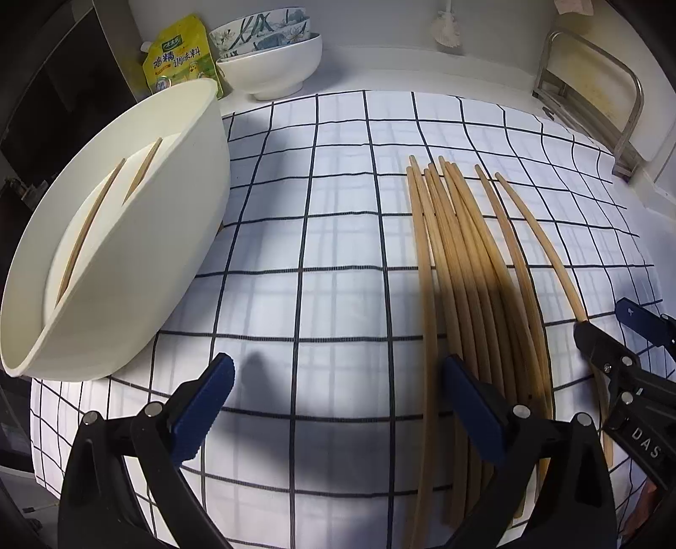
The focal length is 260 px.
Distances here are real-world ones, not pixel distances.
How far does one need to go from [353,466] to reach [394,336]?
0.066 metres

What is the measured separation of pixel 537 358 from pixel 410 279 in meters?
0.086

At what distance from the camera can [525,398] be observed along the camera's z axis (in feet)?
0.316

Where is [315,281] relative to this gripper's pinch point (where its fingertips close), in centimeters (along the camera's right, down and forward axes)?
(-1.2, -3.6, 0.9)

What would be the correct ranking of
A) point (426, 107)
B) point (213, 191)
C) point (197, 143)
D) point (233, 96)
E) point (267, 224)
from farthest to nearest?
1. point (233, 96)
2. point (426, 107)
3. point (267, 224)
4. point (213, 191)
5. point (197, 143)

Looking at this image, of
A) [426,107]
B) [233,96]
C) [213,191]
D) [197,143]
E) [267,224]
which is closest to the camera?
[197,143]

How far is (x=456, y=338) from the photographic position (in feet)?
0.377

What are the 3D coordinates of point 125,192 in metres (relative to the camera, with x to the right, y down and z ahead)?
(-0.205, -0.088, 0.176)

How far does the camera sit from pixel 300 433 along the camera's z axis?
10.5cm

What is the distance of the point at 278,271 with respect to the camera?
5.67 inches

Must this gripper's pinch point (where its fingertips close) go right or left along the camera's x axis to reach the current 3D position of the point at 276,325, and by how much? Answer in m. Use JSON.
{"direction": "left", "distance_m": 0.031}

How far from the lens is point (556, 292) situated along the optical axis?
121 mm

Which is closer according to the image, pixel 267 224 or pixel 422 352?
pixel 422 352

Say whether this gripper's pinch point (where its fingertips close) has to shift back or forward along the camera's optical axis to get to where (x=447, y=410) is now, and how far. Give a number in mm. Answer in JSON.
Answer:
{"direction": "back", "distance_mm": 27}

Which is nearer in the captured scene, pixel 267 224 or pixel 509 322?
pixel 509 322

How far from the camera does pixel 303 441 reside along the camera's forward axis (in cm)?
10.3

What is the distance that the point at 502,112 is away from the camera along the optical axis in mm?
176

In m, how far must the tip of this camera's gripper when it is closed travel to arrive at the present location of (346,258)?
0.051

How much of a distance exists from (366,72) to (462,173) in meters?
0.259

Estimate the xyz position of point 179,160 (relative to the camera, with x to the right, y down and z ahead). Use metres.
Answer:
(-0.070, -0.055, 0.089)

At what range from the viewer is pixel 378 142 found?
0.625 feet

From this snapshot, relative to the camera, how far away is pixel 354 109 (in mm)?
205

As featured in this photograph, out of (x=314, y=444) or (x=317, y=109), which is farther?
(x=317, y=109)

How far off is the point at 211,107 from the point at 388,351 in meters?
0.163

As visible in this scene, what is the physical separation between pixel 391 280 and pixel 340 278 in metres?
0.027

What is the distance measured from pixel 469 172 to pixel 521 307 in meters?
0.113

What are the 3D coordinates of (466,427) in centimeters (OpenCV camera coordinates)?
(4.8, 5.4, 7.7)
